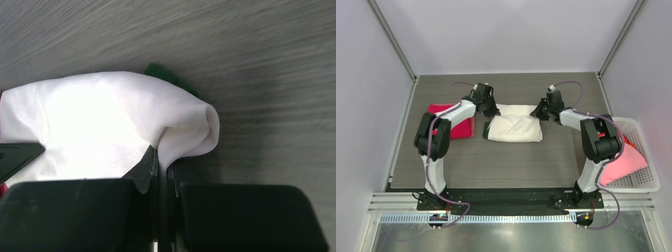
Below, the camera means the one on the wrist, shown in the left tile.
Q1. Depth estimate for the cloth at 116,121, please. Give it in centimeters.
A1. 16.9

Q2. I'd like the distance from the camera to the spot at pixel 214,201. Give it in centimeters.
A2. 3.4

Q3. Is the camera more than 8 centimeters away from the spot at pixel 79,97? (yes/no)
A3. yes

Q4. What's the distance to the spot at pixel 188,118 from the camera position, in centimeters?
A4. 13.1

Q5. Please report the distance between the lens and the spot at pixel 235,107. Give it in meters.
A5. 0.134

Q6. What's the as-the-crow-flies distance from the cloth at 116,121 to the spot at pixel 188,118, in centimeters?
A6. 6.8

